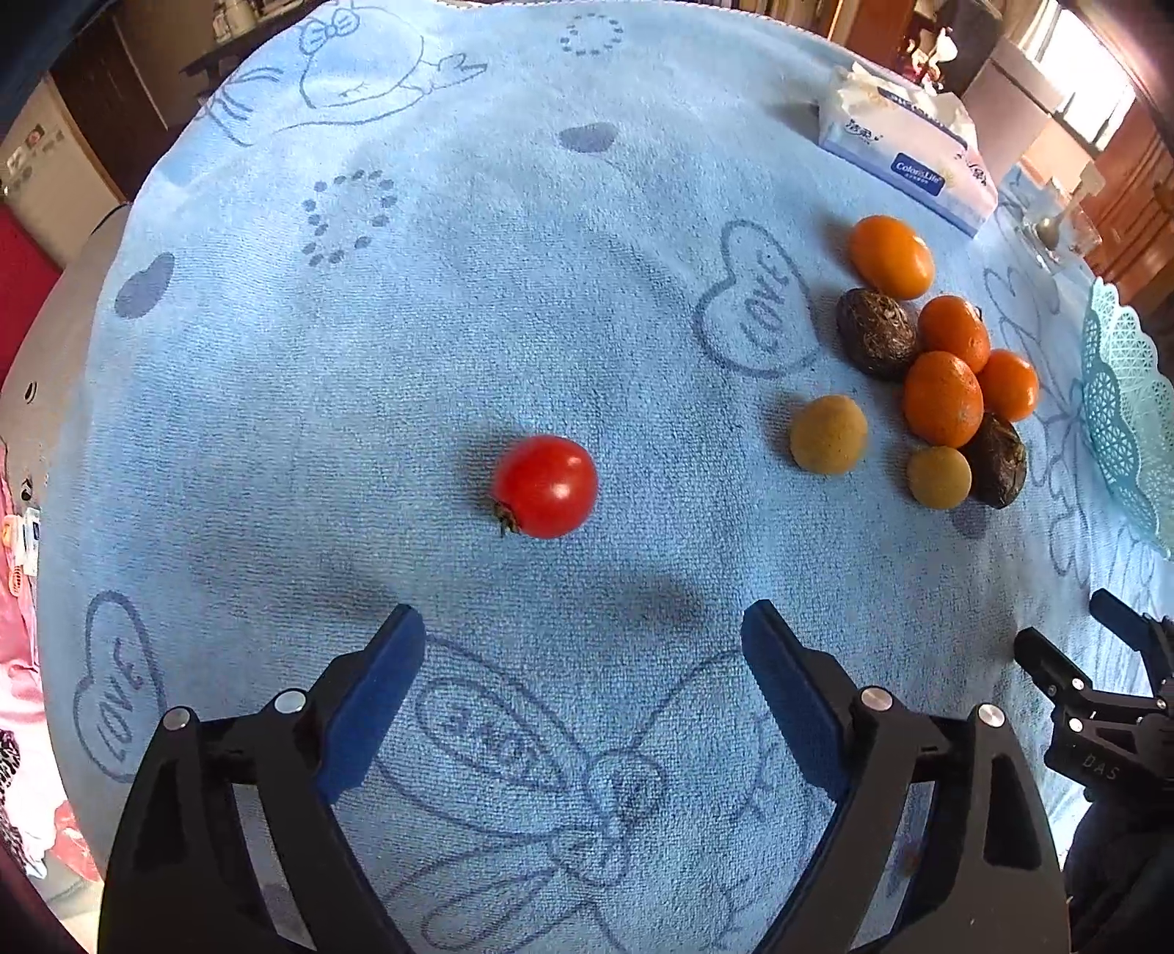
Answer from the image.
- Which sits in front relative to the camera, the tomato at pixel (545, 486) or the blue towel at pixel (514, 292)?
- Pretty sure it's the tomato.
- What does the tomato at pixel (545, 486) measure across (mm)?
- 30 mm
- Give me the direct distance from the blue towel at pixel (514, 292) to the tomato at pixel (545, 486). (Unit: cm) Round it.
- Somewhere around 9 cm.
